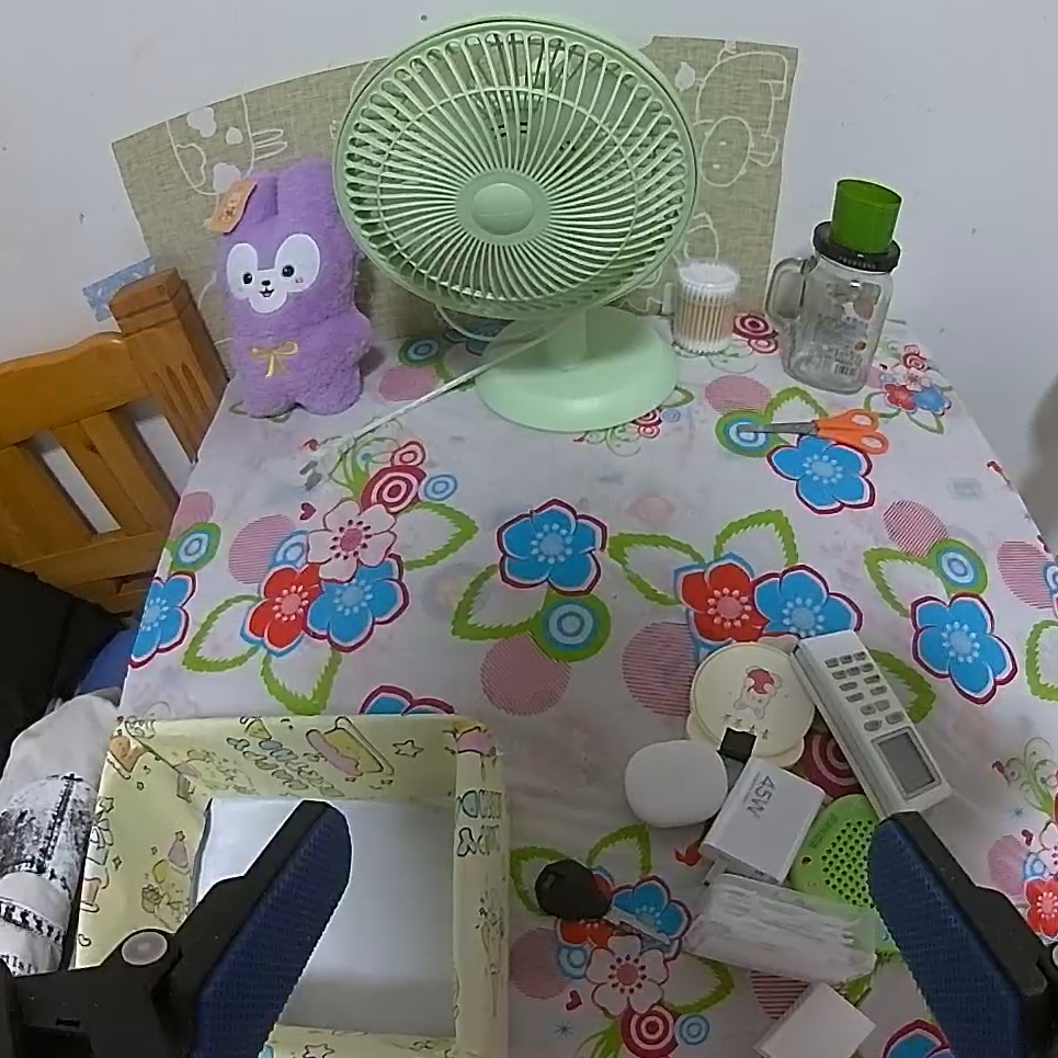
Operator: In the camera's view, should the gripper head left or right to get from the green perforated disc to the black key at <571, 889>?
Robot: Left
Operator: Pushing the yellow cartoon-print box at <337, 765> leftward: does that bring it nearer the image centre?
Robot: No
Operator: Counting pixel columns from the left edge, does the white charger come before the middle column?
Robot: No
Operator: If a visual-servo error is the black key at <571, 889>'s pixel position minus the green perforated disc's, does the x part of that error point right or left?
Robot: Left
